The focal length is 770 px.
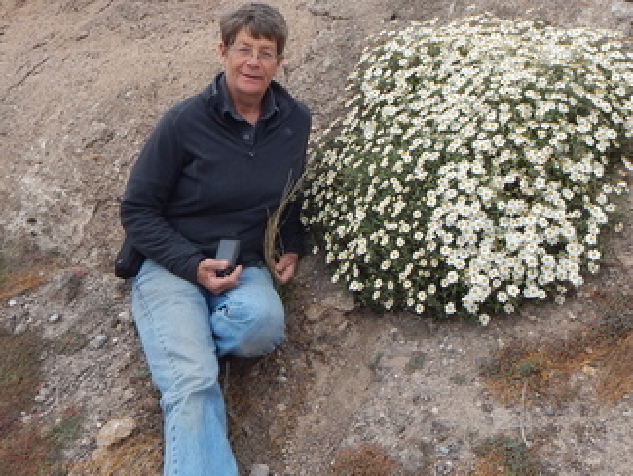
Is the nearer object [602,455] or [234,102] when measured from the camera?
[602,455]

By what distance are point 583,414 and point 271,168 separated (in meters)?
1.71

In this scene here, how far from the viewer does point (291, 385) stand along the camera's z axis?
144 inches

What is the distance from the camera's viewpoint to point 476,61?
13.3ft

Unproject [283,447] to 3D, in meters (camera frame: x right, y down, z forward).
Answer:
(-0.13, 0.87, 3.41)

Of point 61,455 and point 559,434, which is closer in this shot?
point 559,434

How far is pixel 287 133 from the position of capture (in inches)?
144

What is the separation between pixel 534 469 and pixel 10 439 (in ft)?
7.48

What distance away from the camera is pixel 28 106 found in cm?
567

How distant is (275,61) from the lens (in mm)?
3435

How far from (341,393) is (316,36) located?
2.62 m

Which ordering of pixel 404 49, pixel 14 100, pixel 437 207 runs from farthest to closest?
1. pixel 14 100
2. pixel 404 49
3. pixel 437 207

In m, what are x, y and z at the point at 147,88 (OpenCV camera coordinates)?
(-1.12, -1.01, 5.24)

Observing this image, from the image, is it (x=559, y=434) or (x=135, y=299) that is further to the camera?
(x=135, y=299)

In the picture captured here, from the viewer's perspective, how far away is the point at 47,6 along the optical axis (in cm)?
675

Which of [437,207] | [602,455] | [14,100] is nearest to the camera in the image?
[602,455]

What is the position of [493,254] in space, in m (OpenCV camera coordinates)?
(0.78, 0.07, 3.35)

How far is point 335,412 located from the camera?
3.45 m

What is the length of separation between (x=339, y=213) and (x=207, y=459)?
1359mm

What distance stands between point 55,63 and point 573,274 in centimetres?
433

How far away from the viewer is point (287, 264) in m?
3.75

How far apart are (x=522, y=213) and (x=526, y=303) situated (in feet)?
1.32

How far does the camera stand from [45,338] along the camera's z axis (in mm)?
4218
